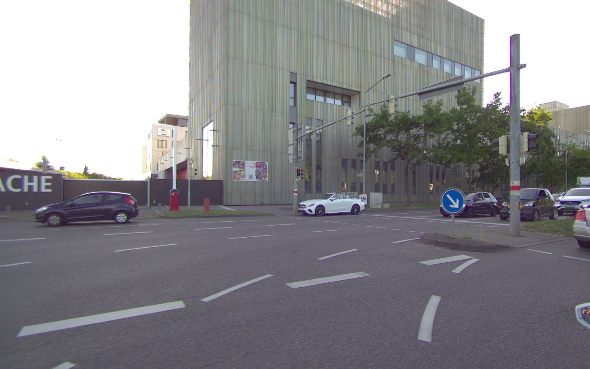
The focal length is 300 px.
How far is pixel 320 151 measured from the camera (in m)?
31.7

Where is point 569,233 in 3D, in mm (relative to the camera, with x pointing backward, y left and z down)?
(-7227, -6509, 1065)

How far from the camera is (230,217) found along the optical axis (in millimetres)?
16443

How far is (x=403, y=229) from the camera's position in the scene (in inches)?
414

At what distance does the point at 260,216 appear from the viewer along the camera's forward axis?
17326mm

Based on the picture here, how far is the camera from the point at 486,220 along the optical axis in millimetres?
13546

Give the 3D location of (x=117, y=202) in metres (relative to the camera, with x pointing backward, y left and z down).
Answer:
(-13.93, 8.27, 0.70)

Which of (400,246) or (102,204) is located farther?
(102,204)

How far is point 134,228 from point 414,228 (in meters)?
10.3

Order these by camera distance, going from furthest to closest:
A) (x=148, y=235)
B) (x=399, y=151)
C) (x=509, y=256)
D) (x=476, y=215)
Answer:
(x=399, y=151) > (x=476, y=215) > (x=148, y=235) > (x=509, y=256)

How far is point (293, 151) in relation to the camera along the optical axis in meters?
21.6

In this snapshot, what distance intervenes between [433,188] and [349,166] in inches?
584

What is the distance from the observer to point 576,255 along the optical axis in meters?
6.99

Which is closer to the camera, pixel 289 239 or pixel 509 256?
pixel 509 256

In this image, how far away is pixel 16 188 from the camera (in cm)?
1965

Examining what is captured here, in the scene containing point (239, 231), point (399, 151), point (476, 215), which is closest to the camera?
point (239, 231)

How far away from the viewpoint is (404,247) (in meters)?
7.39

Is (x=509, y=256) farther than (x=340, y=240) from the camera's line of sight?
No

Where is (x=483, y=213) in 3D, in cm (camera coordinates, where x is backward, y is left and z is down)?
(-1816, -1118, 157)

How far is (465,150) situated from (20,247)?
3651 centimetres

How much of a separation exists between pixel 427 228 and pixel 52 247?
1109 cm

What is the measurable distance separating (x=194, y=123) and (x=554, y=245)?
36547 millimetres

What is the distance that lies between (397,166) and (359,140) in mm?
8788
